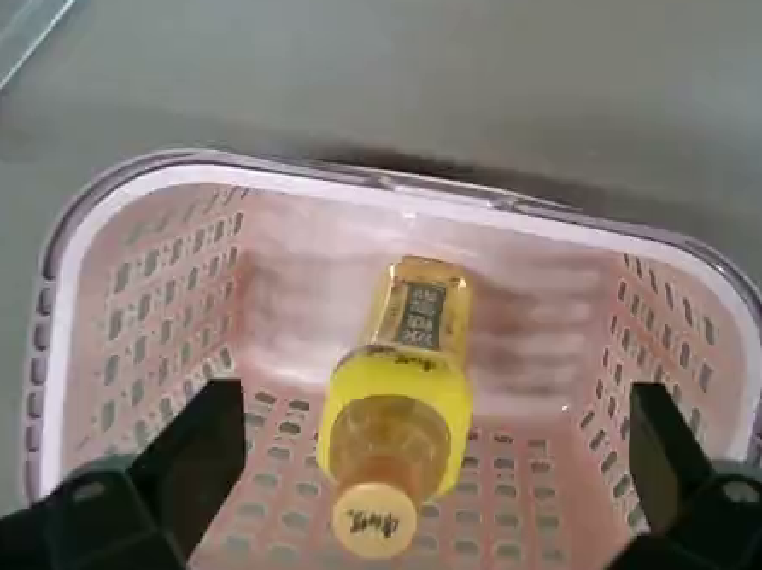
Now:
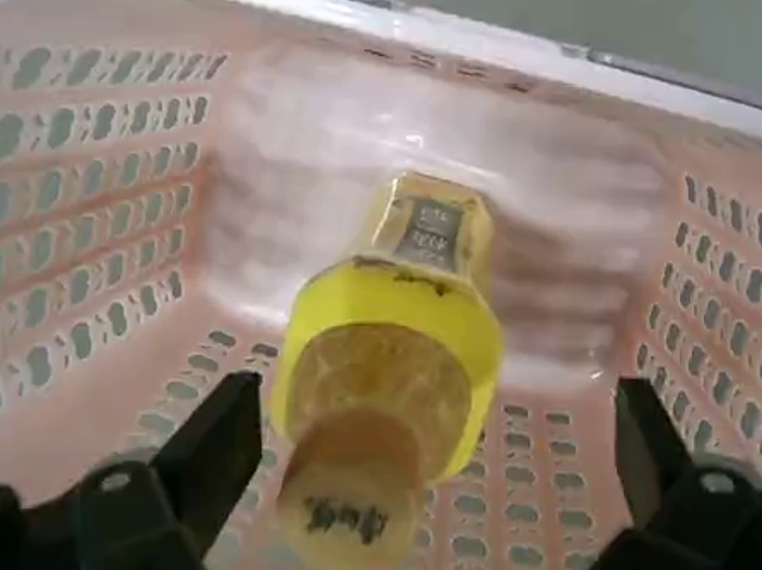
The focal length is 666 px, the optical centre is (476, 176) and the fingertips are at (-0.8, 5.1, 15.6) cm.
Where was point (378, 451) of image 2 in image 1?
[391, 480]
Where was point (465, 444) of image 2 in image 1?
[450, 473]
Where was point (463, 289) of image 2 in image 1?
[443, 363]
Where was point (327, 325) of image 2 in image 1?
[352, 397]
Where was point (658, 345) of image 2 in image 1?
[609, 380]
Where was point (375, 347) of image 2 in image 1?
[385, 411]
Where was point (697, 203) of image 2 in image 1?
[630, 269]
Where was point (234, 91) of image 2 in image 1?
[262, 203]
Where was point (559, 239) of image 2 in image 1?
[527, 298]
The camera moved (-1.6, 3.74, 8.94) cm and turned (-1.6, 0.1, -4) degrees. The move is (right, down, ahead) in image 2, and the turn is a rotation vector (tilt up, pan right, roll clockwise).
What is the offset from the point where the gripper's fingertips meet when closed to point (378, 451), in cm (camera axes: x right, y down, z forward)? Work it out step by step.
Match in image 1: (391, 480)
Lens distortion: small
Corrected for the turn = (391, 480) rotated by (1.6, -0.1, 4) degrees = (371, 451)
Disparity in x = 371 - 378 = -7 px, too small to triangulate
Estimated depth ≈ 13.6 cm
Right of the camera = (x - centre x) × depth / focal length = (378 - 476) × 13.6 / 666 = -2.0 cm
Down from the camera = (y - centre y) × depth / focal length = (451 - 176) × 13.6 / 666 = 5.6 cm
From the fingertips = (right, down, depth) - fingertips = (-2.0, 5.6, 13.6) - (-0.8, 5.1, 15.6) = (-1.2, 0.5, -2.0) cm
Between the fingers? yes
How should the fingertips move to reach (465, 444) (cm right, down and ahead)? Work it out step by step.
Match in image 1: (450, 473)
Lens distortion: small
Corrected for the turn = (450, 473) rotated by (1.6, -0.1, 4) degrees = (429, 448)
Disparity in x = 429 - 465 = -36 px
Pixels from centre = 429 - 476 = -47 px
Depth = (focal length × move right - pixels from centre × move ahead) / disparity = (666 × (-1.6) - (-47) × 8.94) / (-36) = (-1065.6 - (-420.18)) / (-36) = -645.42 / (-36) = 17.9 cm
Right of the camera = (x - centre x) × depth / focal length = (465 - 476) × 17.9 / 666 = -0.3 cm
Down from the camera = (y - centre y) × depth / focal length = (444 - 176) × 17.9 / 666 = 7.2 cm
From the fingertips = (right, down, depth) - fingertips = (-0.3, 7.2, 17.9) - (-0.8, 5.1, 15.6) = (0.5, 2.1, 2.3) cm
Between the fingers? no
